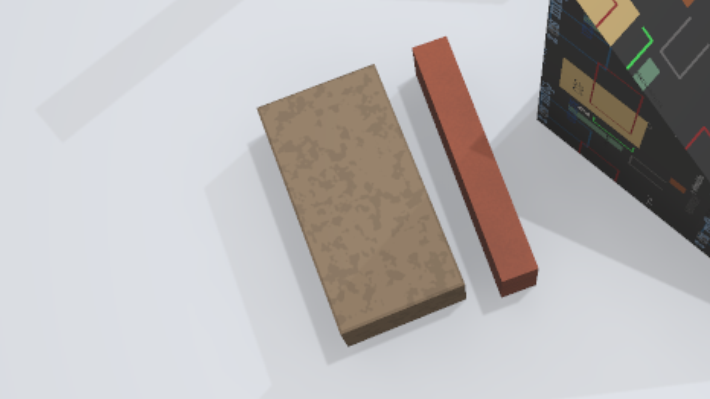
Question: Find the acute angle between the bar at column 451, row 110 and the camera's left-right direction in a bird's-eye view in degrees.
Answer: 71

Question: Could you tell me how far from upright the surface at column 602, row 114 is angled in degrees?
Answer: 0

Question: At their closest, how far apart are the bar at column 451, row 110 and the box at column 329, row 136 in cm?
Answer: 1.0

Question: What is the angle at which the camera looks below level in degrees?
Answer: 72

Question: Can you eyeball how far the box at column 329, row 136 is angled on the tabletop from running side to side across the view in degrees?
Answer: 70

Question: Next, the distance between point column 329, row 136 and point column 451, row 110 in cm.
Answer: 3.9

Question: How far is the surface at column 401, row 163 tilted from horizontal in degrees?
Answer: 0

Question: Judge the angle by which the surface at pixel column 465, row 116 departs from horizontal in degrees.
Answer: 0

